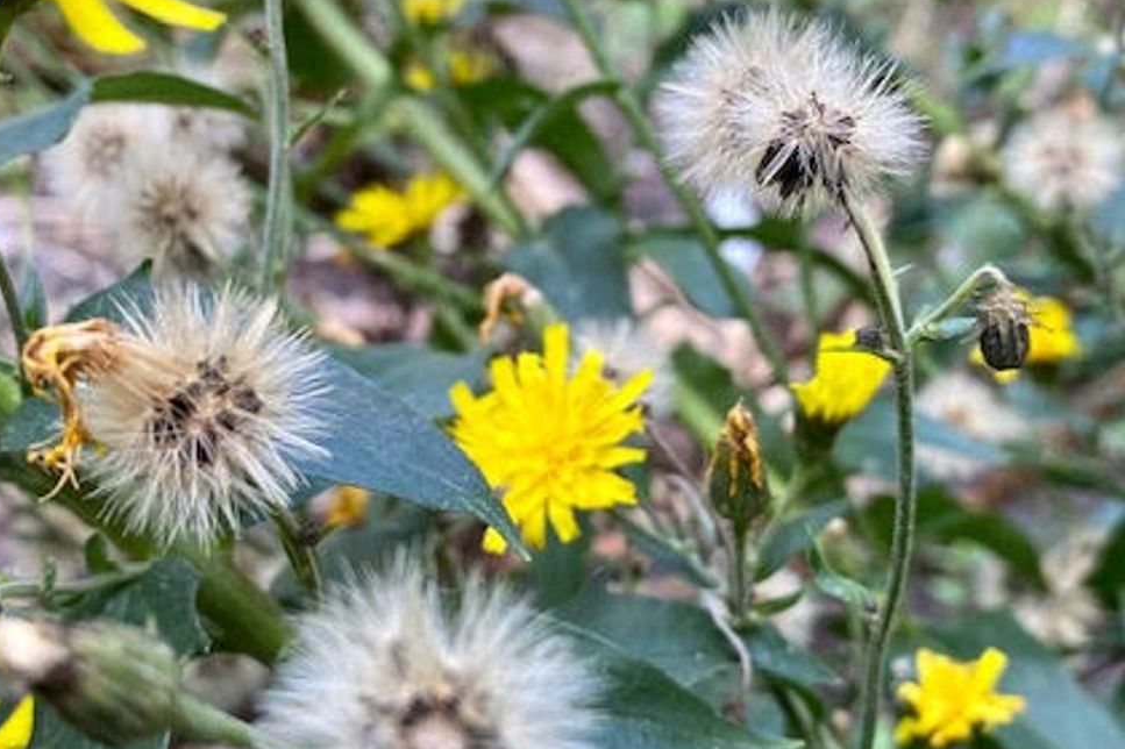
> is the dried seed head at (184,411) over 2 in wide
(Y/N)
N
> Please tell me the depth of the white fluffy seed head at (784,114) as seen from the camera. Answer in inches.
8.5 in
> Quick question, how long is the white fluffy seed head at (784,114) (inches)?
0.9 in
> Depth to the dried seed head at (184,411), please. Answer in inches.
8.4 in
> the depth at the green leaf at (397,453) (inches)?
8.6 in
